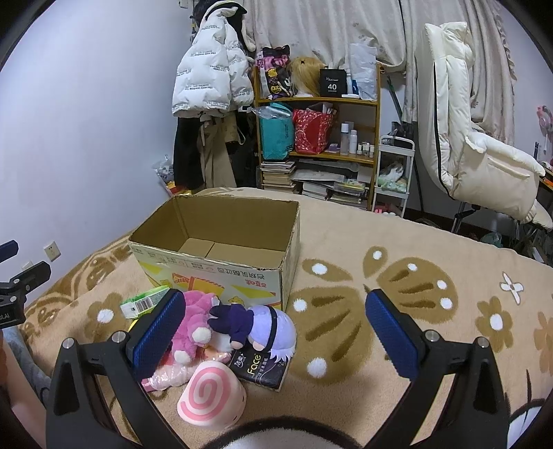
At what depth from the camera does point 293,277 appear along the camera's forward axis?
35.0 cm

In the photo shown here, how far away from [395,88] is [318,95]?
507 mm

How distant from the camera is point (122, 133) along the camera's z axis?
3.068ft

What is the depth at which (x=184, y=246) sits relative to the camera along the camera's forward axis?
42.1 centimetres

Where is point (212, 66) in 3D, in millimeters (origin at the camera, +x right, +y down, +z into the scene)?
(-315, -800, 788)

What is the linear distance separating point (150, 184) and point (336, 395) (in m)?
1.453

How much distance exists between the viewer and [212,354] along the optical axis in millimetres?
221

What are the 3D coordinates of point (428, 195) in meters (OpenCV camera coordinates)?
(1.017, -0.224, 1.149)

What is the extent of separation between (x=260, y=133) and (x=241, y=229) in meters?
0.966

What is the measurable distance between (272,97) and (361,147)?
0.577 m

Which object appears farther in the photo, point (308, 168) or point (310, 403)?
point (308, 168)

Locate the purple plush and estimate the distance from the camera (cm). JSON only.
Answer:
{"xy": [266, 324], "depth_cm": 22.3}

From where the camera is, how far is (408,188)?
948 mm

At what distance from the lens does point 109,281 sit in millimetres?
339

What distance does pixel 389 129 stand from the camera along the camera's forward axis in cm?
107.9

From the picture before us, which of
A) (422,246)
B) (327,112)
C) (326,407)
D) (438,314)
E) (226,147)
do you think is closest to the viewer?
(326,407)

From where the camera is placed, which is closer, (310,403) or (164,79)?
(310,403)

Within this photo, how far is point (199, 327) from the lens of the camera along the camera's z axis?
196mm
